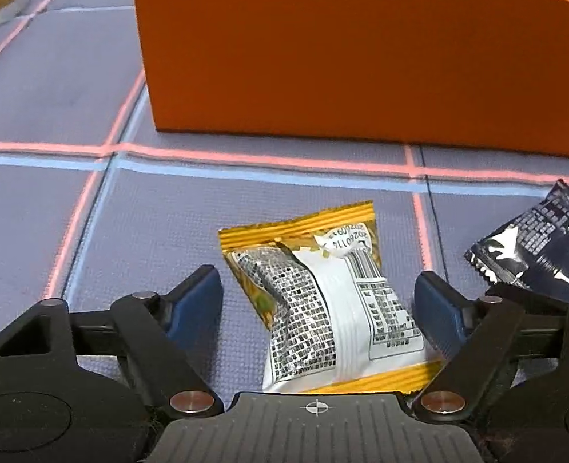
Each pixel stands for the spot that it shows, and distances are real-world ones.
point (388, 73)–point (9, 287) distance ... 19.8 cm
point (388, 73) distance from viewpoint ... 18.3 cm
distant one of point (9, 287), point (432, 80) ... point (432, 80)
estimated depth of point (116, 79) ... 24.4 cm
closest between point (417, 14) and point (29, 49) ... point (417, 14)
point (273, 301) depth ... 14.9 cm
